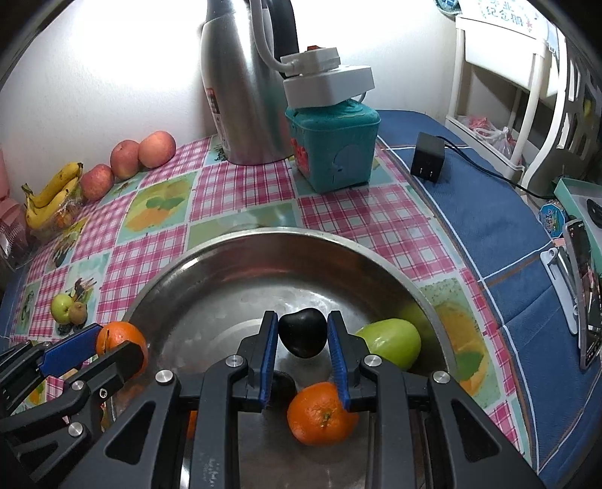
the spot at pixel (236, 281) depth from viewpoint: 180 millimeters
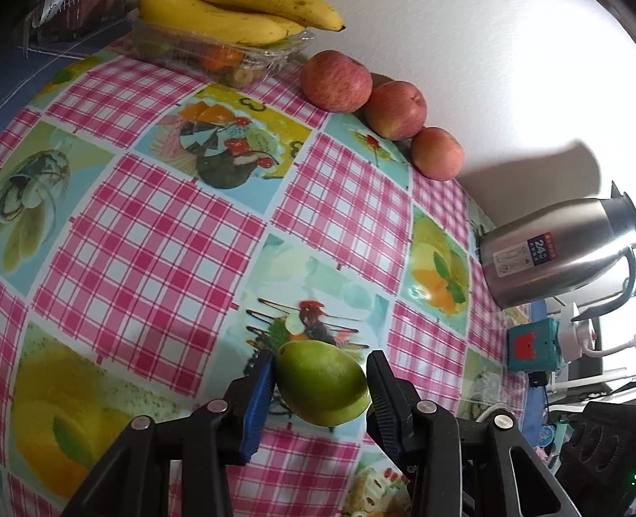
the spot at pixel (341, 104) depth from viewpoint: 247 millimeters
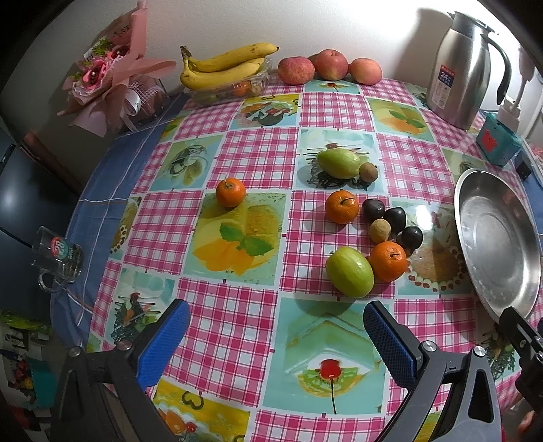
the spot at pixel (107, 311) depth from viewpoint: 228 millimeters
